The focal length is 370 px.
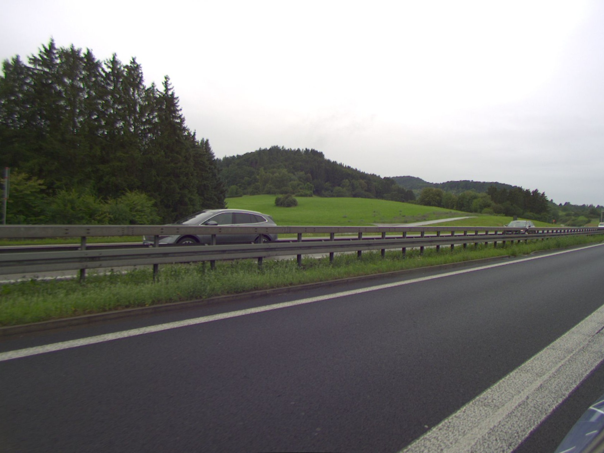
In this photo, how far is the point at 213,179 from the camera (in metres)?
74.7

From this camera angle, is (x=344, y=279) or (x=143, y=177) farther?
(x=143, y=177)

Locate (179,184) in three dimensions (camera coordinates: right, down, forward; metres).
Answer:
(-16.18, -5.29, 49.18)

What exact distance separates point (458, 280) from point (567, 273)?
4.48 meters

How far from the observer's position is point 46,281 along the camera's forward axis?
6.78 m

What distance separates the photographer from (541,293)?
26.5 ft

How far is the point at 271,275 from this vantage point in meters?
8.43

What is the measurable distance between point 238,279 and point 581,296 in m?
7.07

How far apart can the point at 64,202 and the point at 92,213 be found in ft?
7.10

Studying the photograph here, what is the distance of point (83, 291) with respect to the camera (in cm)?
641

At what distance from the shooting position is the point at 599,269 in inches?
485

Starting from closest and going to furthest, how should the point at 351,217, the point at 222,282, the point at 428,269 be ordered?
the point at 222,282, the point at 428,269, the point at 351,217

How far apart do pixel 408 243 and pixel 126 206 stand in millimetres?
30016

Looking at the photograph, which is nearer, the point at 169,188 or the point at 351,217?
the point at 169,188

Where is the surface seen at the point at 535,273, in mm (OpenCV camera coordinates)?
(6973, 1358, 11262)

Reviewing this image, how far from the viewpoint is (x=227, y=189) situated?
78014mm

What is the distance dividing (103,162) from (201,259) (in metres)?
42.1

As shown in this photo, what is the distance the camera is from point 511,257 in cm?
1652

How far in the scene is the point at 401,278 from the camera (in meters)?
10.1

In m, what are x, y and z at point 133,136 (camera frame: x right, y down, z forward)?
(-19.44, -9.92, 42.92)

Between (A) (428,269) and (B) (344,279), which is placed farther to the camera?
(A) (428,269)

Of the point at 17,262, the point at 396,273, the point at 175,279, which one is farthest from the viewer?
the point at 396,273

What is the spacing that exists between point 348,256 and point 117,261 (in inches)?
318
